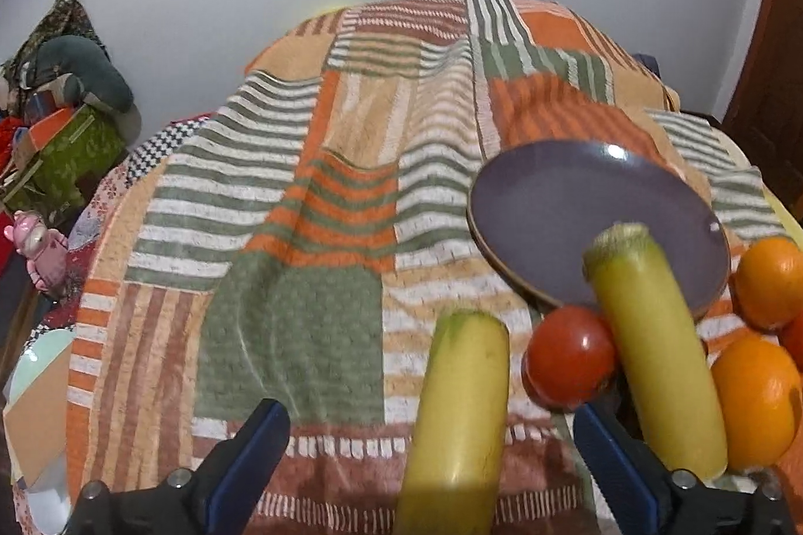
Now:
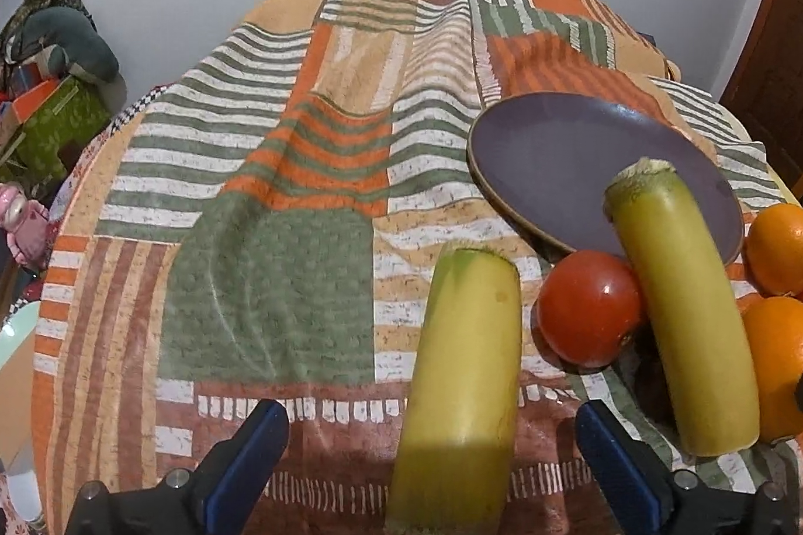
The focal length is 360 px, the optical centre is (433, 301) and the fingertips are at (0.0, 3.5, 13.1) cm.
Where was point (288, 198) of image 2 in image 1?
[305, 255]
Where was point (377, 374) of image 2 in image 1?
[386, 416]
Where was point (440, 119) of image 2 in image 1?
[442, 175]
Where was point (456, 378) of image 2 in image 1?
[450, 423]
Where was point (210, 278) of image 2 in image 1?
[239, 332]
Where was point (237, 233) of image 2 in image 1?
[261, 291]
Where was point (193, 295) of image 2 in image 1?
[224, 346]
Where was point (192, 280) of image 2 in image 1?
[223, 332]
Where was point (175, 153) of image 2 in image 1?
[198, 206]
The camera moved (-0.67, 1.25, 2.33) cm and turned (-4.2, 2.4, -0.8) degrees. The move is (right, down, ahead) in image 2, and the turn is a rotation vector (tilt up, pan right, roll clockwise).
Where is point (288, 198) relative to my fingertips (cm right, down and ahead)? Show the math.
Match in image 1: (305, 255)
Lens distortion: too large to triangulate
Estimated depth ≈ 18.7 cm
Right of the camera ≈ -8.2 cm
Down from the camera ≈ -5.9 cm
Offset = (right, down, depth) - fingertips = (-8.2, -5.9, 18.7) - (0.0, 3.5, 13.1) = (-8.2, -9.4, 5.6) cm
Between the fingers? no
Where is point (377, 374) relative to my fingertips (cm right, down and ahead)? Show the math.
Match in image 1: (386, 416)
Lens distortion: too large to triangulate
Estimated depth ≈ 13.6 cm
Right of the camera = (x - centre x) × depth / focal length = (377 - 433) × 13.6 / 360 = -2.1 cm
Down from the camera = (y - centre y) × depth / focal length = (374 - 301) × 13.6 / 360 = 2.8 cm
Offset = (right, down, depth) - fingertips = (-2.1, 2.8, 13.6) - (0.0, 3.5, 13.1) = (-2.1, -0.7, 0.5) cm
Between the fingers? maybe
